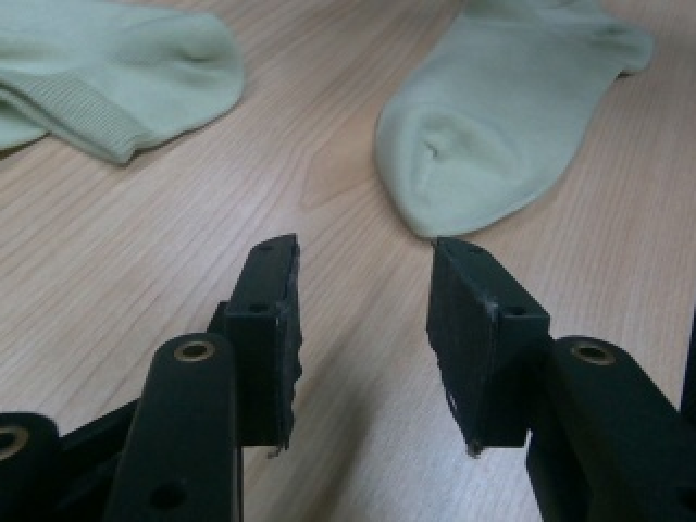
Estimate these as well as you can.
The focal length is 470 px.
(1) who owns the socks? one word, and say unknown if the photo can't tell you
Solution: unknown
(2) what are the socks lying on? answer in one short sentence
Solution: the socks are lying on a light wood-grain surface.
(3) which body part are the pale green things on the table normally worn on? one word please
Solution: feet
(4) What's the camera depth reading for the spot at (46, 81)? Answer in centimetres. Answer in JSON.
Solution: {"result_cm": 15.6}
